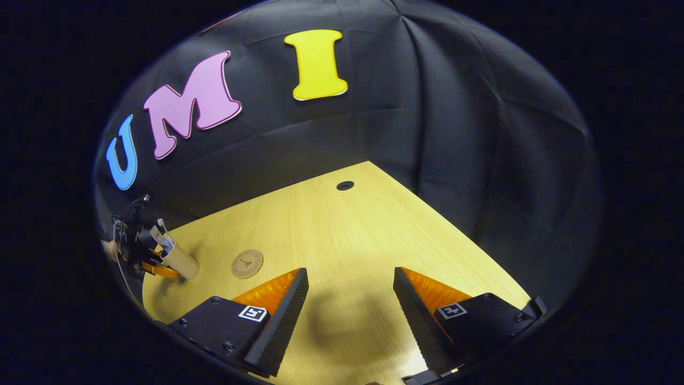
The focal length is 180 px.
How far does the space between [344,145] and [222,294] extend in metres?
0.585

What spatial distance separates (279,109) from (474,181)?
2.129 feet

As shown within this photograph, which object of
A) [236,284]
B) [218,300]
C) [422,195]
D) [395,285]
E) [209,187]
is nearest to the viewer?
[218,300]

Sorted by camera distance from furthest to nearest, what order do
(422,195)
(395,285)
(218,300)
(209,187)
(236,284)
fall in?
1. (422,195)
2. (209,187)
3. (236,284)
4. (395,285)
5. (218,300)

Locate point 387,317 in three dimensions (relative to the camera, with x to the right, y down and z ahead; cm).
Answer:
(6.0, 18.4, 17.3)

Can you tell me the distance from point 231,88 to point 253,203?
433 mm

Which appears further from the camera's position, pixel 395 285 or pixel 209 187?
pixel 209 187

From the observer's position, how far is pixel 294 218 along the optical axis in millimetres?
417

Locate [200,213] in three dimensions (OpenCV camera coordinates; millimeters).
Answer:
(-571, 72, 513)

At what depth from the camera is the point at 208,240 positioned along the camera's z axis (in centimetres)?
39.0

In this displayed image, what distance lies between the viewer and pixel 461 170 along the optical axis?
45.8cm

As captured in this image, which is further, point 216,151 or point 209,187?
point 209,187

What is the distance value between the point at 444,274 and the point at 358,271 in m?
0.139

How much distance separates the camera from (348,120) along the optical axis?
0.492 meters

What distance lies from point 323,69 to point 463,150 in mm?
504

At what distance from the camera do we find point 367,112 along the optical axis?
0.488 m

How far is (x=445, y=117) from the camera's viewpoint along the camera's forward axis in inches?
16.23

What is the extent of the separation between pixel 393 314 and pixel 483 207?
517mm

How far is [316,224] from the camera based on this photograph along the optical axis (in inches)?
15.07

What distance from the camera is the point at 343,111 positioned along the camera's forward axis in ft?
1.531

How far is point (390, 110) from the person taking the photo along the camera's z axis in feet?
1.623

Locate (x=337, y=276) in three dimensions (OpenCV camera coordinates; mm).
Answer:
(-8, 146, 253)

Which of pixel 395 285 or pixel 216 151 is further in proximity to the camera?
pixel 216 151
